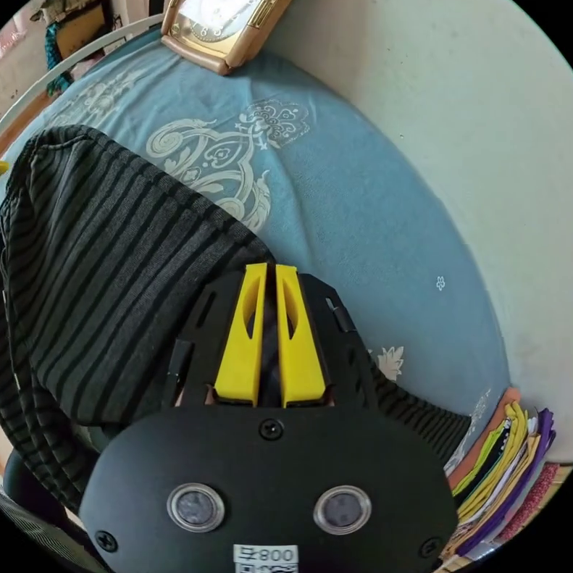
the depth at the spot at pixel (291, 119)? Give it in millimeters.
Roughly 210 mm from the viewpoint.
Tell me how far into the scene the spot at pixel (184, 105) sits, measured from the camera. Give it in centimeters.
Its depth is about 18.5 cm.
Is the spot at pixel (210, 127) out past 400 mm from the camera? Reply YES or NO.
NO
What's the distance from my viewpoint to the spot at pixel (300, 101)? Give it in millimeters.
Roughly 217 mm.
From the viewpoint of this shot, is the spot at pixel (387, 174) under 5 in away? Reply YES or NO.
NO
